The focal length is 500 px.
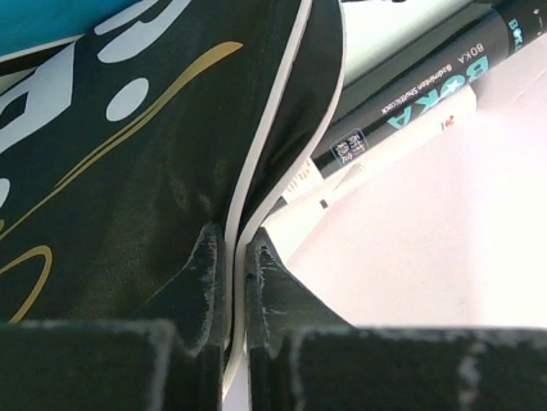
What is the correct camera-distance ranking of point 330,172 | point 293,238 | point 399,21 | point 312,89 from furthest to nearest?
point 293,238 > point 330,172 > point 399,21 > point 312,89

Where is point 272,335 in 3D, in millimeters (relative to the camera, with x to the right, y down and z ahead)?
(0, 19, 75)

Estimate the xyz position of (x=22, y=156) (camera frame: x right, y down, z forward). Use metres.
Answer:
(-0.124, -0.024, 0.238)

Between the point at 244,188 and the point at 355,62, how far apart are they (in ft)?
1.244

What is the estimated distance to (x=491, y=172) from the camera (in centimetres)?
60.6

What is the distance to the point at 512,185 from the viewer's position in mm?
590

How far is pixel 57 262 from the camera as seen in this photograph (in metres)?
0.186

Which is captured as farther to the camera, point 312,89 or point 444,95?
point 444,95

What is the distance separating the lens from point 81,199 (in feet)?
0.636

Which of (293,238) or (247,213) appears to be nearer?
(247,213)

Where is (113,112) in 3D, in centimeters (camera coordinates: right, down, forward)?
(-6.9, -4.0, 21.1)

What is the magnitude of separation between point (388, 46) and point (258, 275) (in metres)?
0.443

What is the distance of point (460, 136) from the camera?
0.626m

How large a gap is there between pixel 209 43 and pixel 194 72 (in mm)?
13

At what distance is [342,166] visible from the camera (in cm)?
51.8

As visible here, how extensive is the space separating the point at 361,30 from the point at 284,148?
0.334m

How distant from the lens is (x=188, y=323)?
8.2 centimetres

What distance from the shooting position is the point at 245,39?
0.173m

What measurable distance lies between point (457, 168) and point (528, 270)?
0.142 m

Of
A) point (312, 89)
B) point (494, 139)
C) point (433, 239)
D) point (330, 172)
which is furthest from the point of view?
point (433, 239)

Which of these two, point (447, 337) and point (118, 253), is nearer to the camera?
point (447, 337)

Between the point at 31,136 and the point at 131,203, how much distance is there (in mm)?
103

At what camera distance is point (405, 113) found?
1.634 ft
